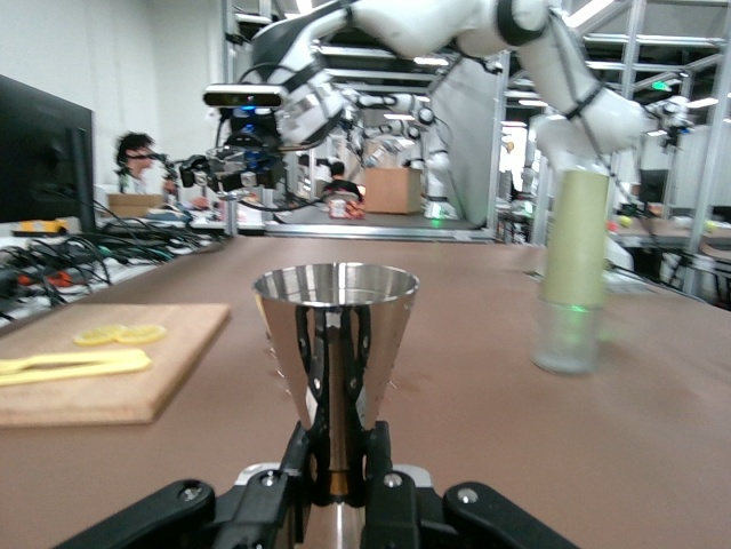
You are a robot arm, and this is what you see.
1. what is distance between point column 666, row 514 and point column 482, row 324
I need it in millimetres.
roughly 423 millimetres
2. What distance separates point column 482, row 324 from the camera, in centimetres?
roughly 71.1 centimetres
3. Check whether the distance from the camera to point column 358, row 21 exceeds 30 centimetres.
yes
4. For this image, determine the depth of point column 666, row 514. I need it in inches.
roughly 11.7 inches
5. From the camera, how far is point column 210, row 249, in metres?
roughly 1.395 metres
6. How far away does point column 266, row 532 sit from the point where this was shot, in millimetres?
roughly 92 millimetres
